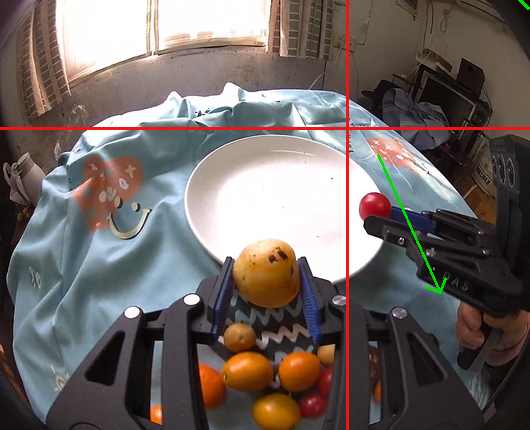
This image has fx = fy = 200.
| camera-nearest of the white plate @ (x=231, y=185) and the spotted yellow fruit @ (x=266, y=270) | The spotted yellow fruit. |
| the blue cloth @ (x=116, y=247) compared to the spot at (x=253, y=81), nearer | The blue cloth @ (x=116, y=247). |
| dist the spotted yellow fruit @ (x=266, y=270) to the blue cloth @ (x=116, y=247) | 200 mm. |
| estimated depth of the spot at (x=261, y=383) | 118 mm. |
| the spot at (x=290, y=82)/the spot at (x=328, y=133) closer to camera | The spot at (x=328, y=133). |
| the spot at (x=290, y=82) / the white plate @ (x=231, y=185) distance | 996 mm. |
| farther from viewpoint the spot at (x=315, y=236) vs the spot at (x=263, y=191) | The spot at (x=263, y=191). |
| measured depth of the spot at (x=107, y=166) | 222 mm. |
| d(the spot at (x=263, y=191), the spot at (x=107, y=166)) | 233 mm. |
